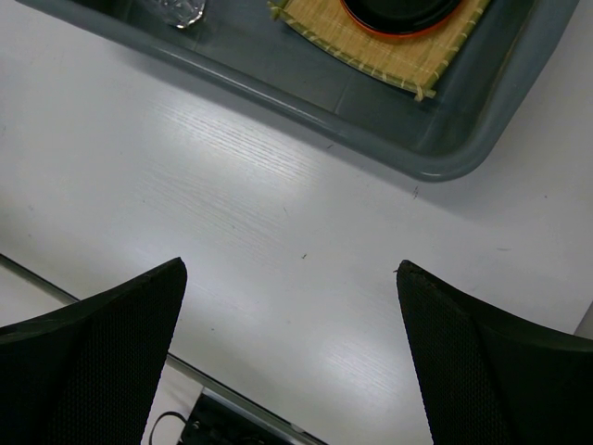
**Question:** Ranking the spot at (82, 348) and the orange plate at (392, 36) by distance from the camera, which comes out farther?
**Answer:** the orange plate at (392, 36)

**Question:** Judging from the image, how far is the spot at (297, 301) from the orange plate at (392, 36)?
**Answer:** 33.5 centimetres

**Question:** What's the camera depth reading for the spot at (165, 406)?
**Answer:** 49.1 centimetres

